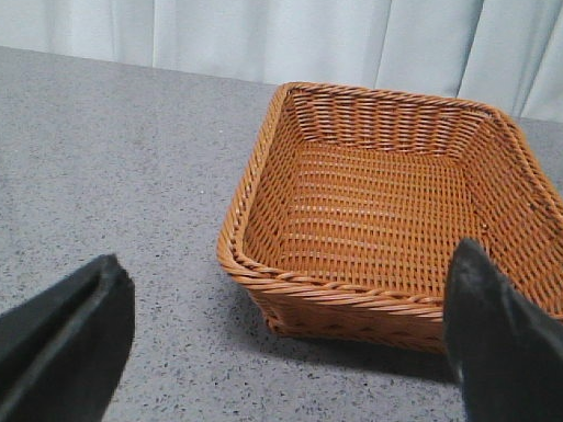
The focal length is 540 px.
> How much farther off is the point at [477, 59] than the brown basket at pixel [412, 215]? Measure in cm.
22
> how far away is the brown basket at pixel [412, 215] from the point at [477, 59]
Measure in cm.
34
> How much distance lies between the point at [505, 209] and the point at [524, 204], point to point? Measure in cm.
2
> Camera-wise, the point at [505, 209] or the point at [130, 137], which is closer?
point at [505, 209]
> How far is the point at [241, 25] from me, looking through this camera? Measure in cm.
72
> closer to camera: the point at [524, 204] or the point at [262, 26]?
point at [524, 204]
